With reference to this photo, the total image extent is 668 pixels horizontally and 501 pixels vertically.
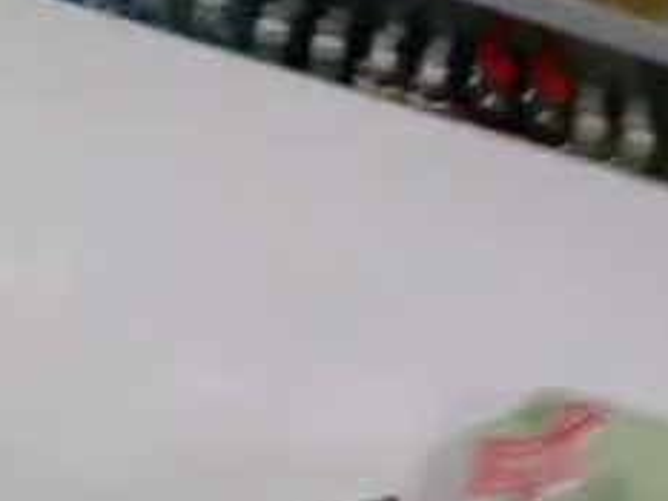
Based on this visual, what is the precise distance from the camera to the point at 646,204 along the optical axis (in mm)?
489

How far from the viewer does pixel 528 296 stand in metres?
0.39

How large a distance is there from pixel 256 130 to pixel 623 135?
91.2cm

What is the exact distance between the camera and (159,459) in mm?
281

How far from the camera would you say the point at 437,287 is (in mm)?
381

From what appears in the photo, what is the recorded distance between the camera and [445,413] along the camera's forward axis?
1.040 feet

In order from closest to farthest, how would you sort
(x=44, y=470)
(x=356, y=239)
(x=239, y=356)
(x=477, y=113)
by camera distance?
(x=44, y=470)
(x=239, y=356)
(x=356, y=239)
(x=477, y=113)

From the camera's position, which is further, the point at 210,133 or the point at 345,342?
the point at 210,133

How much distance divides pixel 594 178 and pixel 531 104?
788 millimetres

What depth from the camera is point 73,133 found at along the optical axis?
1.393 ft

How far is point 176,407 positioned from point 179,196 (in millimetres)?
123

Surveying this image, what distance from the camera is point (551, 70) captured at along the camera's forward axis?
1.27m

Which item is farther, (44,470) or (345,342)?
(345,342)

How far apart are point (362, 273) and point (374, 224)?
0.125 feet

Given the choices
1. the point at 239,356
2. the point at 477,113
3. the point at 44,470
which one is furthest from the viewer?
the point at 477,113

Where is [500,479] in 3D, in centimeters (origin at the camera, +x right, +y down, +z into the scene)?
(5.2, 7.2, 29.2)

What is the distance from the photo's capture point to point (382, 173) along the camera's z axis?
1.487 ft

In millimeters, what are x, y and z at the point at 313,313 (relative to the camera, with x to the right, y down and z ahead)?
(-6, 23, 352)

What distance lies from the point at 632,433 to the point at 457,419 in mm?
60

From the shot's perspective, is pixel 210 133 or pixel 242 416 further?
pixel 210 133

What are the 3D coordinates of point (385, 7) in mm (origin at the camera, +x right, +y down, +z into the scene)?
(82, -366, 1457)

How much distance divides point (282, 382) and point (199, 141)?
158 mm

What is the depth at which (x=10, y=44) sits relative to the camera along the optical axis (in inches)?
18.85
